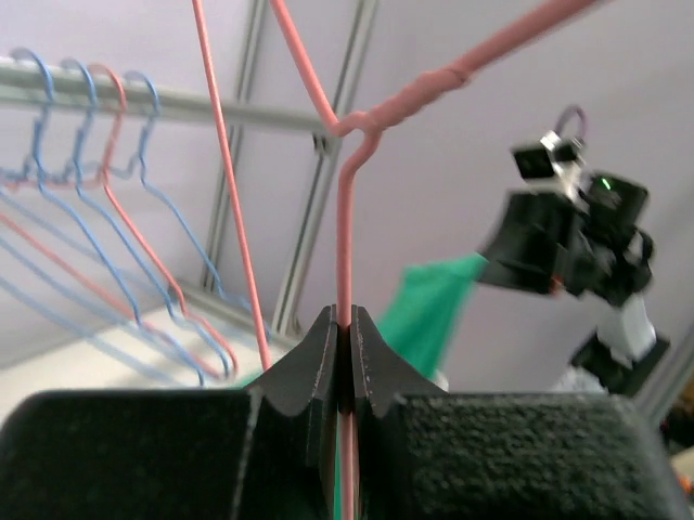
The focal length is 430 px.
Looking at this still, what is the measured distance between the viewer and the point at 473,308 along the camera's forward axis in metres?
0.899

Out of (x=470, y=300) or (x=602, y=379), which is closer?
(x=602, y=379)

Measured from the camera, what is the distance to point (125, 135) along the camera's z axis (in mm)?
768

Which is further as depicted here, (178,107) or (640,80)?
(640,80)

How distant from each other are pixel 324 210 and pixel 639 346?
59.7 cm

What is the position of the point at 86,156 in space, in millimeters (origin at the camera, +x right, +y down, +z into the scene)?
(-447, -187, 716)

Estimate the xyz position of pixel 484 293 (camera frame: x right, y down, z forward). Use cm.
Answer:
(28.0, 5.5, 88.3)

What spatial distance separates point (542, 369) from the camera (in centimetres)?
86.9

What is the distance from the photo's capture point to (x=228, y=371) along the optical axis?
839 mm

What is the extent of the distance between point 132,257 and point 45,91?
62.1 centimetres

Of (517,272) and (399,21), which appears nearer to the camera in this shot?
(517,272)

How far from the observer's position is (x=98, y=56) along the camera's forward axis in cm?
69.2

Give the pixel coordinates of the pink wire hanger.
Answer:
(346, 238)

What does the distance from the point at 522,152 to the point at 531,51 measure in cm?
42.6

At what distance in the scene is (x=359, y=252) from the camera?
3.185 feet

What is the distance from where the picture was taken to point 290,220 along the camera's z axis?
1.024 metres

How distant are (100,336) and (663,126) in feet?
3.580

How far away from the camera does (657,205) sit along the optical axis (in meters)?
0.723
